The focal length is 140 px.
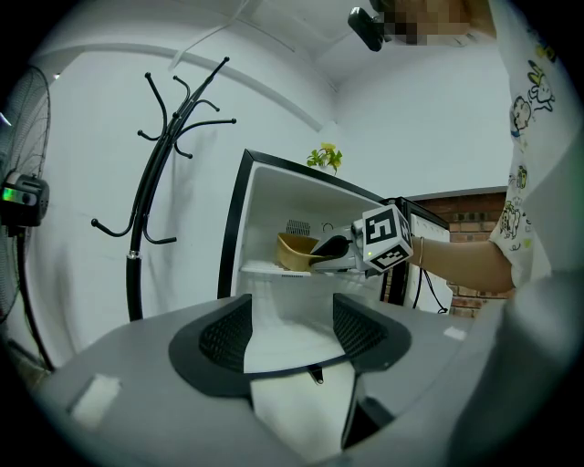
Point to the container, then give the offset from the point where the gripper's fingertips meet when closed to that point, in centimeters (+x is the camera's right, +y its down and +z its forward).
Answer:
(294, 253), offset (-0.6, -0.7, 18.5)

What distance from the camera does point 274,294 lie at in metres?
0.433

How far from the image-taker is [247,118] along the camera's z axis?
26.64 inches

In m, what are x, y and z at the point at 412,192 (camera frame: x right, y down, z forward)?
(0.684, -0.221, 0.627)

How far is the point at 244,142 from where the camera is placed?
66.6 centimetres

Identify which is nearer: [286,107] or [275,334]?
[275,334]

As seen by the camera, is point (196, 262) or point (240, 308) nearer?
point (240, 308)

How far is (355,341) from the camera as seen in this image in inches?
2.42

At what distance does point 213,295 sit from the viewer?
0.546 metres

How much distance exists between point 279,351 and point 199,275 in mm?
472

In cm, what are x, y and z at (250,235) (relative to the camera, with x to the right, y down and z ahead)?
(-13.1, 1.3, 41.3)

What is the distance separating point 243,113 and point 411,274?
3.624ft

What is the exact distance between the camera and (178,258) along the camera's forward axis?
0.494 m

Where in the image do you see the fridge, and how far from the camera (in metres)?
(275, 196), 0.362 metres

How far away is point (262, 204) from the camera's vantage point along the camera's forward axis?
0.419 m

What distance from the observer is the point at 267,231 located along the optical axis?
43.6cm

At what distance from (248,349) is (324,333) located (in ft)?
0.775

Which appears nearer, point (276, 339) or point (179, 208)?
point (276, 339)

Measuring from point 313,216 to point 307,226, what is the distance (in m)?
0.045
